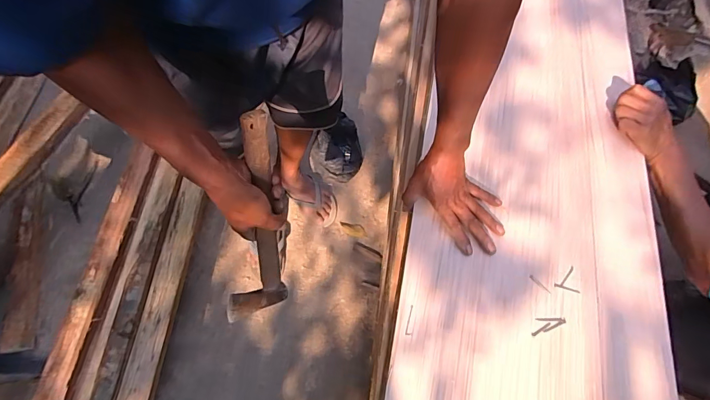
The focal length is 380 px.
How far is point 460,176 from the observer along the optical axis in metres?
0.603

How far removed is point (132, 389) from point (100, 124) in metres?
0.868

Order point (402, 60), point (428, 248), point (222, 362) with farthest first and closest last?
point (402, 60)
point (222, 362)
point (428, 248)

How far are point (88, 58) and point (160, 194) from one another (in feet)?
2.426

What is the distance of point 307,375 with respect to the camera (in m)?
1.028

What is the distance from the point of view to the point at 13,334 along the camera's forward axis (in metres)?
0.970

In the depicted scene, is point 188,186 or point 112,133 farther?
point 112,133

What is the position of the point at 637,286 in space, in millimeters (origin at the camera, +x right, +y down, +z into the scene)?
(437, 134, 582)

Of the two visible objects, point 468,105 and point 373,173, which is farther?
point 373,173

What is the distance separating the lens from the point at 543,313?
1.840 feet

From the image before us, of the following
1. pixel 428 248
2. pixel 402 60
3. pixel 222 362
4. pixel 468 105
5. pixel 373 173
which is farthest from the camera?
pixel 402 60

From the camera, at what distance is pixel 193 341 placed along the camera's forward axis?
1.027 metres

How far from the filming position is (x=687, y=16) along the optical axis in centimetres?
159.0

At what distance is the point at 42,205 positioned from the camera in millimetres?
1125

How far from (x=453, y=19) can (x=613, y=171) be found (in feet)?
1.507

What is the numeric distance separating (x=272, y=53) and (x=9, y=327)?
100.0cm

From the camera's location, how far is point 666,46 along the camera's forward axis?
5.065 feet

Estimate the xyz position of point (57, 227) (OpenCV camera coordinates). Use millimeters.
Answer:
(-893, 82, 1127)

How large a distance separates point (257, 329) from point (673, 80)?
169.2 centimetres

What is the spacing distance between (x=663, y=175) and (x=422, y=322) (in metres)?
0.532

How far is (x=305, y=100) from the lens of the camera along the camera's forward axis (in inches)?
31.45

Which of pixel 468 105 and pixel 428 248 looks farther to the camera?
pixel 428 248

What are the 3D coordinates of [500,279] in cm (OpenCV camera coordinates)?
(22.3, 12.2, 57.6)
